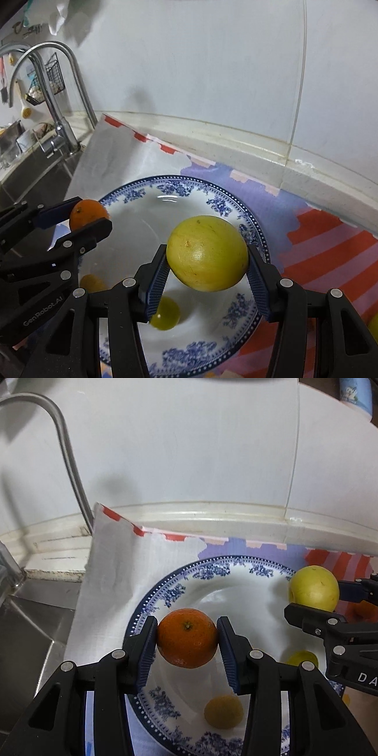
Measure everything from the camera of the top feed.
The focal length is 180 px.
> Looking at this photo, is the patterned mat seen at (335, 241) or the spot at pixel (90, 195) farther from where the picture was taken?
Probably the spot at pixel (90, 195).
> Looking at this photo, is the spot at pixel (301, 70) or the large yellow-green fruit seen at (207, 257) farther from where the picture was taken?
Probably the spot at pixel (301, 70).
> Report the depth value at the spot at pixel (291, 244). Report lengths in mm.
I'd estimate 149 mm.
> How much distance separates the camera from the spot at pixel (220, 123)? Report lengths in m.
Roughly 0.206 m.
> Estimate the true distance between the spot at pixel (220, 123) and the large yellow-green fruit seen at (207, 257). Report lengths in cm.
Around 16.9 cm, point to point.
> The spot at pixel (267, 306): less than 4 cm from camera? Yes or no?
No.
